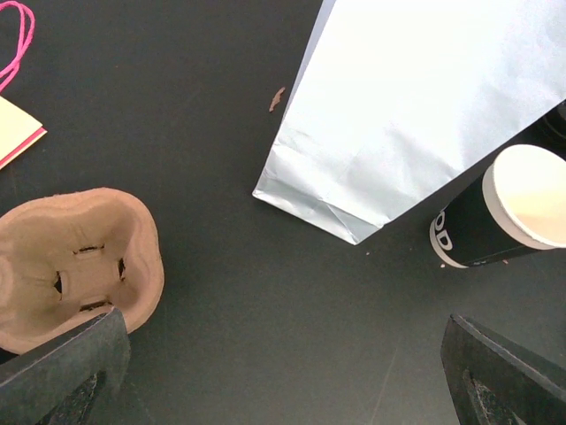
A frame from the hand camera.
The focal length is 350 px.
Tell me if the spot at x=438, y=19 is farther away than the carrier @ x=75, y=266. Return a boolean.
false
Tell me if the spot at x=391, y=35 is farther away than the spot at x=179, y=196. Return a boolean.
false
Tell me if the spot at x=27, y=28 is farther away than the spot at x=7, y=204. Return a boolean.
true
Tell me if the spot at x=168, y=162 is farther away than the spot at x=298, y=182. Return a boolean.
true
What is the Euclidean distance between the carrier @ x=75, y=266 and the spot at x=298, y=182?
0.18 meters
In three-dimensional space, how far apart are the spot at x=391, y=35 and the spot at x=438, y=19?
0.02 meters
